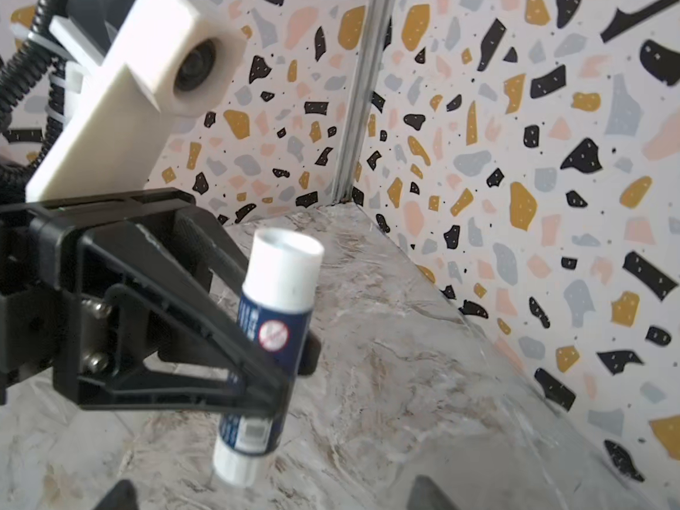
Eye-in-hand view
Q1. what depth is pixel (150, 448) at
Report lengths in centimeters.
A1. ~40.8 cm

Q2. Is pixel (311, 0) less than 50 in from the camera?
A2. yes

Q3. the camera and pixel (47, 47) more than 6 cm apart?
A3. yes

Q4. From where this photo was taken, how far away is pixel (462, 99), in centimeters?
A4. ~64.8 cm

